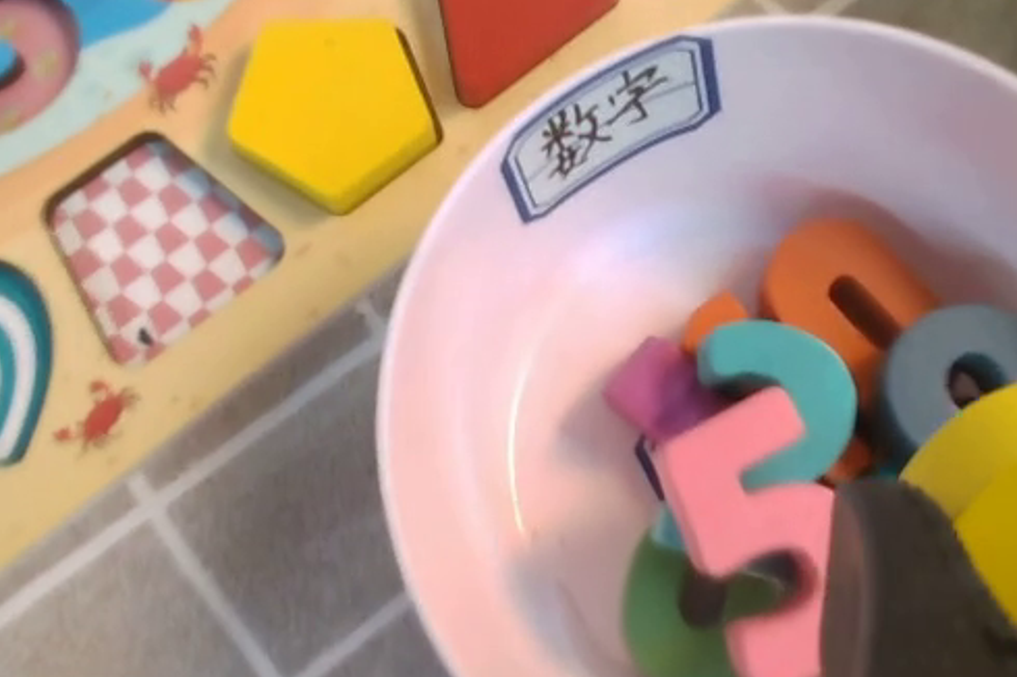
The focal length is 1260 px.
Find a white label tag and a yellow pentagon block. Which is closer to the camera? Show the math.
White label tag: pixel (615, 125), depth ≈ 20.3 cm
Yellow pentagon block: pixel (333, 109), depth ≈ 22.6 cm
Comparison: 20.3 < 22.6
Closer to the camera: white label tag
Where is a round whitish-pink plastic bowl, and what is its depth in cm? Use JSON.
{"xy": [515, 405], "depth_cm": 22.0}
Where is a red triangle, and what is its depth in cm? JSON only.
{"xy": [511, 1], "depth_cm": 23.7}
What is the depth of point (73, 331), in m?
0.222
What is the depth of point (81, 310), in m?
0.223
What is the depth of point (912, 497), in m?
0.110
